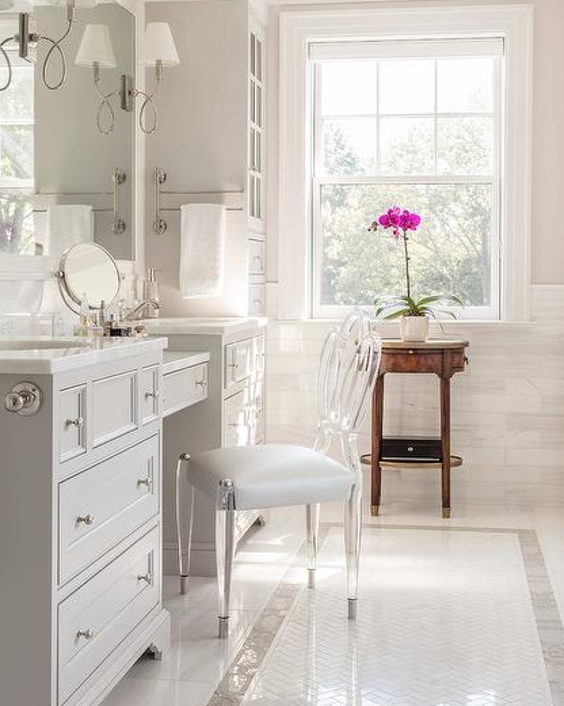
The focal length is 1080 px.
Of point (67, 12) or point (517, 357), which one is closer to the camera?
point (67, 12)

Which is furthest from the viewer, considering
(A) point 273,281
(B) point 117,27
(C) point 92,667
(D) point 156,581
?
(A) point 273,281

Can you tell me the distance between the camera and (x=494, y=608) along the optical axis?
358 cm

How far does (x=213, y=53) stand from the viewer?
16.3ft

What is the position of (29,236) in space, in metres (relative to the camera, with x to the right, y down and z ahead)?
(-0.82, -0.38, 3.54)

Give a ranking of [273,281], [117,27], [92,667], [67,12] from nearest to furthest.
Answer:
[92,667] → [67,12] → [117,27] → [273,281]

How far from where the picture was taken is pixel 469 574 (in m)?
4.02

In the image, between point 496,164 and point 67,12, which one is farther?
point 496,164

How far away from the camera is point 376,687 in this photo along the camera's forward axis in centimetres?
286

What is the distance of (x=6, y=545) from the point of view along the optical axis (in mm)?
2250

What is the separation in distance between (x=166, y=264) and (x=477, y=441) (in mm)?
1742

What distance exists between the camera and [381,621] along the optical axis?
344 cm

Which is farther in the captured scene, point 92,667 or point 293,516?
point 293,516

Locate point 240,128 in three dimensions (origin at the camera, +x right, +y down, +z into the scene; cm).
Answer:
(-19, -103, 497)

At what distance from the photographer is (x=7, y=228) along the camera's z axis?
340 centimetres

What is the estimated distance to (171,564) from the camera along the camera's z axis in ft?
13.5

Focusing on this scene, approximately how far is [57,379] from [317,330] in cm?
320

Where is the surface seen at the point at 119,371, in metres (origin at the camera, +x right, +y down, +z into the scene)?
(-0.40, 0.05, 2.68)

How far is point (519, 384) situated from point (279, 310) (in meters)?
1.24

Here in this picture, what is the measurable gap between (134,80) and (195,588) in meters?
2.23

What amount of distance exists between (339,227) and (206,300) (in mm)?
877

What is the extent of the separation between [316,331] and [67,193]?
181cm

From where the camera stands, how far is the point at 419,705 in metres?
2.73
